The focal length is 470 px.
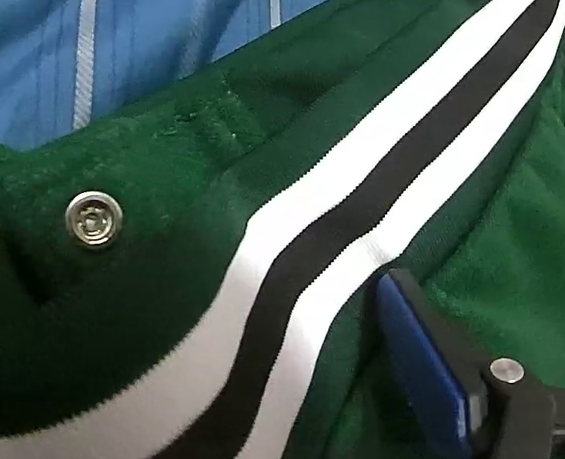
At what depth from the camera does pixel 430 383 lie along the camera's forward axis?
0.083m

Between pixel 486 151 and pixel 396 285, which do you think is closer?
pixel 396 285

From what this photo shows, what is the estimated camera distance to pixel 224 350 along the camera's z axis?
84mm

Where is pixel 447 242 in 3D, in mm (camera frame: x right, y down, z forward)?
(48, 5, 132)

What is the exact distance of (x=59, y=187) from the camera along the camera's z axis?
90mm

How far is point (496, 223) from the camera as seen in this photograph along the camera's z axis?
140mm

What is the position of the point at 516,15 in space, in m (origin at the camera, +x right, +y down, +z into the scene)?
(0.090, -0.074, 0.146)

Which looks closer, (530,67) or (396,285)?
(396,285)

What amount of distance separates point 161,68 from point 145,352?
0.255 feet

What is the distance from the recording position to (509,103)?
0.144 metres

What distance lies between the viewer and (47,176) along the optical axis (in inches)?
3.53

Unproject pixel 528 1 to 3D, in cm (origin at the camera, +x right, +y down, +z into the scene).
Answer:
(10.0, -8.4, 15.1)

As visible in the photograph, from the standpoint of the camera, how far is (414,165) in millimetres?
120

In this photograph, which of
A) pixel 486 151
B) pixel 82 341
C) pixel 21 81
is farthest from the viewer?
pixel 486 151

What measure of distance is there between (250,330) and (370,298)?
3.5 centimetres

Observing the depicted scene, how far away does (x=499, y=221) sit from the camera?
0.141 metres

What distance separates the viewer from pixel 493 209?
0.141 meters

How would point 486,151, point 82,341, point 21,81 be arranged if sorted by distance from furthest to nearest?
point 486,151, point 21,81, point 82,341

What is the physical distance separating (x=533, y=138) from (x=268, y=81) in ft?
0.342

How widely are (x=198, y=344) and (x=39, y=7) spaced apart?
0.094m

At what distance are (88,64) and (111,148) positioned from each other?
2.8 cm

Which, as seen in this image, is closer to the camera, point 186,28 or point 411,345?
point 411,345

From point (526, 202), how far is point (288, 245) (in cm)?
9.4
